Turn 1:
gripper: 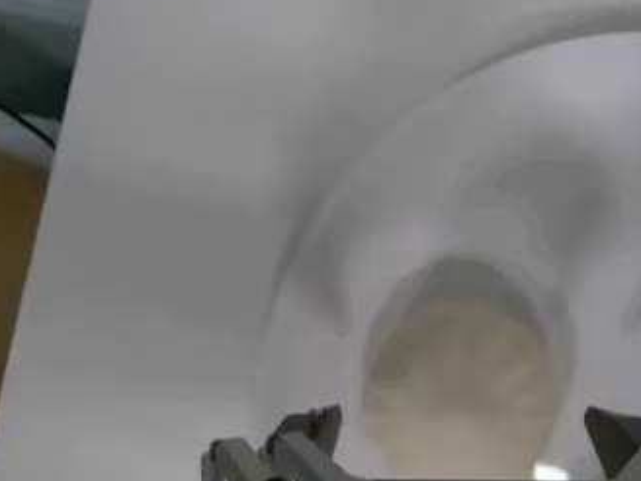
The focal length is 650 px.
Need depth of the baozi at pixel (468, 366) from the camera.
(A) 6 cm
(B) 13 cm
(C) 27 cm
(C)
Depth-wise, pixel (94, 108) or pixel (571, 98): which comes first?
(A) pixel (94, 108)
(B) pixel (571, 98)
(B)
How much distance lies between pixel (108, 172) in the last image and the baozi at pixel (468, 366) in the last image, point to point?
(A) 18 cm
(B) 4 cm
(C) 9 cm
(A)
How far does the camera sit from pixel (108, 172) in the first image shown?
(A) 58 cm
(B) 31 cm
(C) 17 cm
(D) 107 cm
(B)
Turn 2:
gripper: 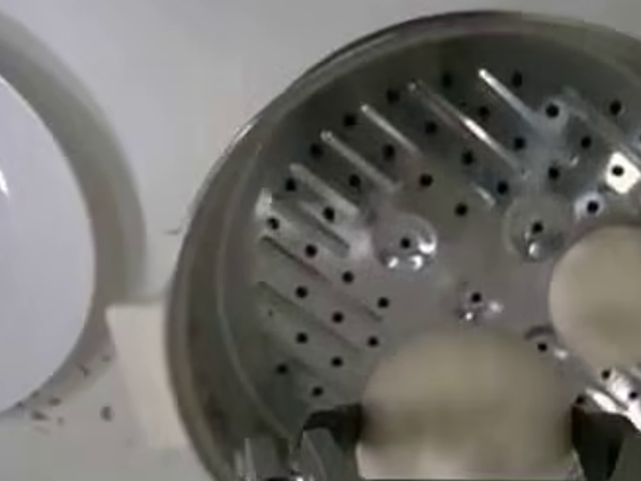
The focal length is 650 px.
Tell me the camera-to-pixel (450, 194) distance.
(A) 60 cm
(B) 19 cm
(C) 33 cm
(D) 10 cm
(C)
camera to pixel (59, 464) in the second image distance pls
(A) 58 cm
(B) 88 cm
(A)
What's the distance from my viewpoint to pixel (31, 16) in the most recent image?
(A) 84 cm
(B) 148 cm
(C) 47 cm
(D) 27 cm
(C)
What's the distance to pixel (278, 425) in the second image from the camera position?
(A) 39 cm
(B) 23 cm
(A)
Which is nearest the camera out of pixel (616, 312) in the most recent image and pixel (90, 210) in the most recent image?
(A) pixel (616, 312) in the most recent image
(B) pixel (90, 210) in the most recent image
(A)
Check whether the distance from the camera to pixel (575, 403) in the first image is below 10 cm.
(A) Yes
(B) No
(B)
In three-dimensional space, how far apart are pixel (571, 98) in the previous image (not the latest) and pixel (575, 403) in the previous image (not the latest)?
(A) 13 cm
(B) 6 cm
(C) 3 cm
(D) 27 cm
(A)
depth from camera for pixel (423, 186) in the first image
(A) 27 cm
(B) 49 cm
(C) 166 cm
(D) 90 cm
(A)
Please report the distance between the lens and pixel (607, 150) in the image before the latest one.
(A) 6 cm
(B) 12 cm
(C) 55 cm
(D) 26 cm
(D)
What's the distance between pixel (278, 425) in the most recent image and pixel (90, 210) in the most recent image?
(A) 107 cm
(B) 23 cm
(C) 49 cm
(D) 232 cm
(B)
